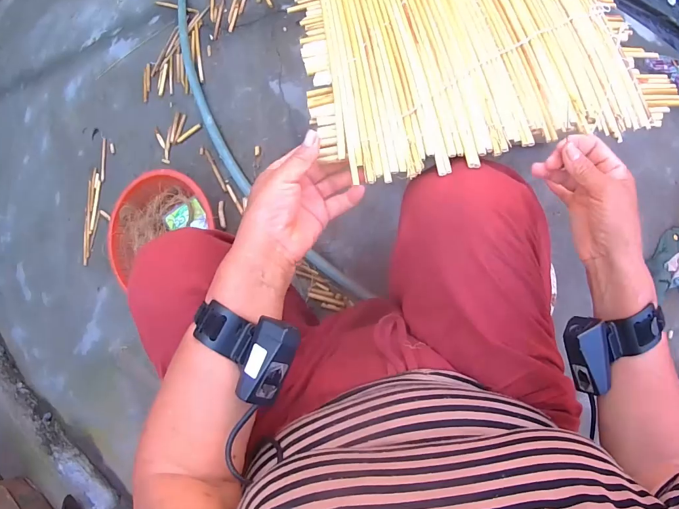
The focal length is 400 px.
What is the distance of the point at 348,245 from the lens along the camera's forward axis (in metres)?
0.754

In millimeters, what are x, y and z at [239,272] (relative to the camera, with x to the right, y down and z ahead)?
(-82, 15, 323)

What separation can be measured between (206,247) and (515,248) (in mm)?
290

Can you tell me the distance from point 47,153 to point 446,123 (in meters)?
1.157

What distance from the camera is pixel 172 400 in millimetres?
294

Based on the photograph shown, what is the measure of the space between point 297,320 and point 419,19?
1.248 ft

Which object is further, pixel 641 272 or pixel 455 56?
pixel 455 56

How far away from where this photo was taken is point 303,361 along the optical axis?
1.423 ft

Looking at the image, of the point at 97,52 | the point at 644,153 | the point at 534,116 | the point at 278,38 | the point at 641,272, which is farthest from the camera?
the point at 97,52

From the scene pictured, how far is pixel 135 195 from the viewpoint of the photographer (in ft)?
2.477

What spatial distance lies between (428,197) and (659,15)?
0.882 m

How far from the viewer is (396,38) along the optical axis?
0.400 meters

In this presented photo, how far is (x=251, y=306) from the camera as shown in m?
0.322

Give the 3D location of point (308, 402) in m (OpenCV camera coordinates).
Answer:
(-0.033, 0.150, 0.391)

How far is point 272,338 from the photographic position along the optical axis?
292mm

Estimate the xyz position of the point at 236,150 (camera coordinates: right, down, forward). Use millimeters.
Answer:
(-214, -211, 794)

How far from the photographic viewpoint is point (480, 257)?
0.337 meters

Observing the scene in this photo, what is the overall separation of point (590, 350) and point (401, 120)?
0.270m

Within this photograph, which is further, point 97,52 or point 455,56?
point 97,52

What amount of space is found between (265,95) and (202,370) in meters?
0.655

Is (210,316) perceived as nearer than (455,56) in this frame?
Yes

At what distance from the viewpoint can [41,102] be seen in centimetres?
98.0

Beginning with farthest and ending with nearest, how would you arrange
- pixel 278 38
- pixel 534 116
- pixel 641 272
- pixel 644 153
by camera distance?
1. pixel 278 38
2. pixel 644 153
3. pixel 534 116
4. pixel 641 272
